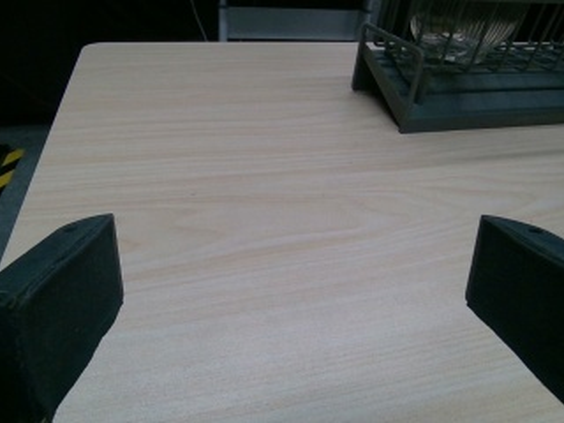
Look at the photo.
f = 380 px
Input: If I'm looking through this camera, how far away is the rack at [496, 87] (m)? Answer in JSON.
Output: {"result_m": 0.339}
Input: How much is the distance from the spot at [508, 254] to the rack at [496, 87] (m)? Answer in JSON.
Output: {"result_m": 0.311}
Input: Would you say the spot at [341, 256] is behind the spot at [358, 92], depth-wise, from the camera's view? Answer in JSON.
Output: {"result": false}
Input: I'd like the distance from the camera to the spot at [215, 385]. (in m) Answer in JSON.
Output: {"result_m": 0.134}
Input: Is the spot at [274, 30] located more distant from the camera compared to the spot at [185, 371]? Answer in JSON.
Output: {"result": true}
